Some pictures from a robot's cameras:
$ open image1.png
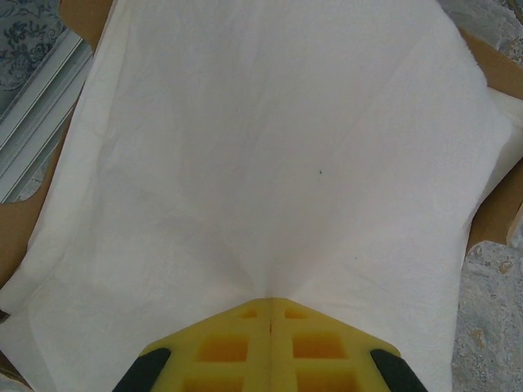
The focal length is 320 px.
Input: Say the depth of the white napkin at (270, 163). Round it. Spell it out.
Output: twelve centimetres
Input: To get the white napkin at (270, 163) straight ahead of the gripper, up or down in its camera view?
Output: up
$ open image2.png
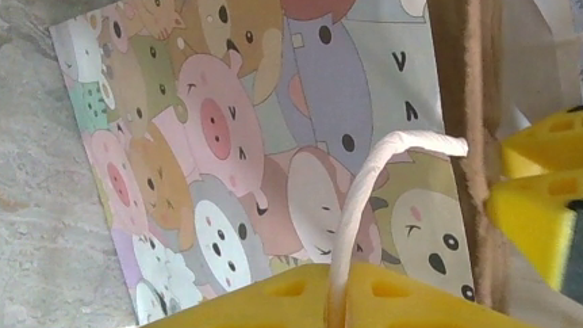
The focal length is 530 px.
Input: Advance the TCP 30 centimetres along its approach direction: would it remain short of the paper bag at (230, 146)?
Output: no
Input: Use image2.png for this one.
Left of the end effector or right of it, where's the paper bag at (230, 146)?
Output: left
